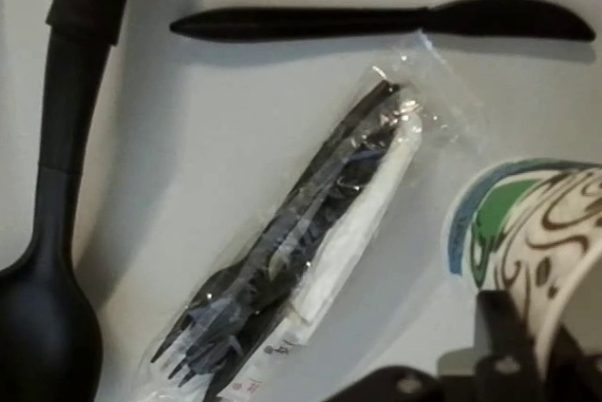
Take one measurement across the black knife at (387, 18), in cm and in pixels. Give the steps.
Actual size ≈ 15.3 cm
Opposite edges: (177, 19), (581, 18)
Size in pixels = √((581 − 177)² + (19 − 18)²) = 404 px
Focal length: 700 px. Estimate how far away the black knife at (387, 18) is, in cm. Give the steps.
Depth = focal length × actual size / size in pixels = 700 × 15.3 / 404 = 26.5 cm
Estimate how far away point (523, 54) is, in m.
0.27
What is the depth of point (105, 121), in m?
0.27
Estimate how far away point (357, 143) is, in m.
0.26
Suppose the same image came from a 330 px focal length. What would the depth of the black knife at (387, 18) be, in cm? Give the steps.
Depth = focal length × actual size / size in pixels = 330 × 15.3 / 404 = 12.5 cm
